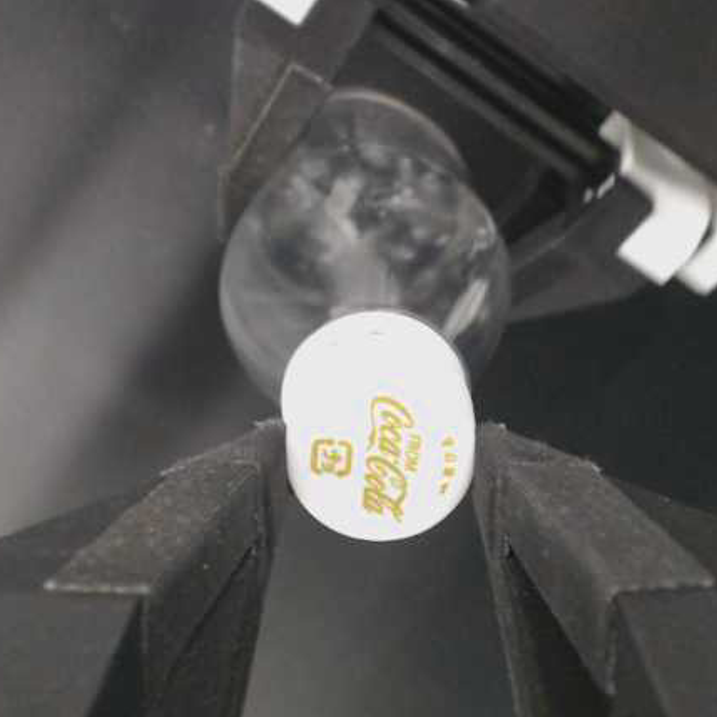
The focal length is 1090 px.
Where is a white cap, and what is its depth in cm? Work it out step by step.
Location: (375, 395)
Opposite edges: (367, 311), (390, 540)
Apparent span = sqrt((390 - 367)^2 + (540 - 311)^2) = 230 px
Actual span: about 3.6 cm
Depth = focal length * actual span / apparent span = 1090 * 3.6 / 230 = 17.1 cm
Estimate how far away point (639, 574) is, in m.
0.093
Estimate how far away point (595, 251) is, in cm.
26.0
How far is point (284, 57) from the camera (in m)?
0.237
